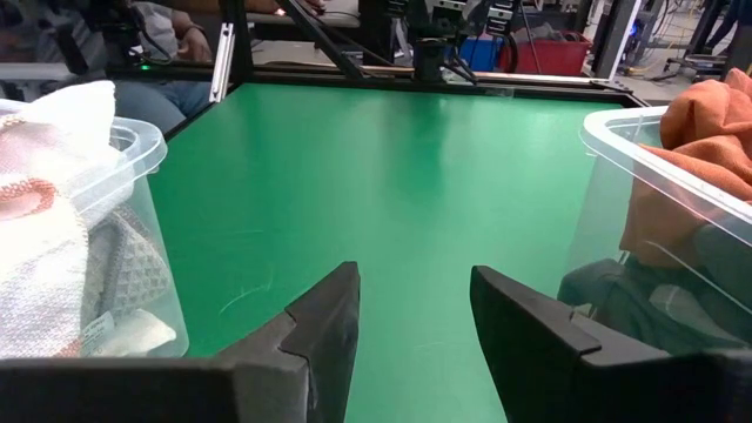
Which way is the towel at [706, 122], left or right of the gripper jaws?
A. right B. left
A
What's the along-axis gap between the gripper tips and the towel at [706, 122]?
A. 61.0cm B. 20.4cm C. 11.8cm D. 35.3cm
C
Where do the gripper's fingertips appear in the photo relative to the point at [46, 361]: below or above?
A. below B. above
B
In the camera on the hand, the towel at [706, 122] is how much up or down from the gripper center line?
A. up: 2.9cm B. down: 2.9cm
A
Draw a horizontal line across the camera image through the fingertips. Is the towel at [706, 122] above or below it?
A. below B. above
B
